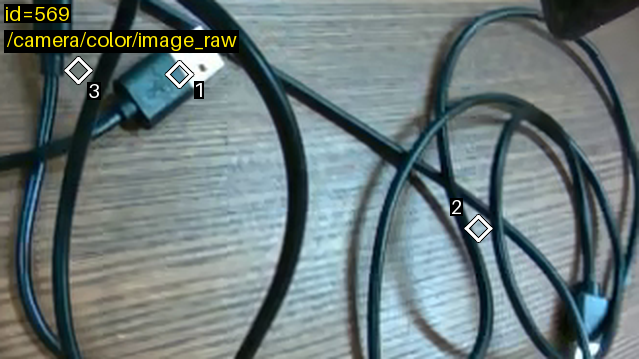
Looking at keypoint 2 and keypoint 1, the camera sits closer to keypoint 1.
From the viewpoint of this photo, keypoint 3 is 0.151 meters away.
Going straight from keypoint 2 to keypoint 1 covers 0.113 meters.
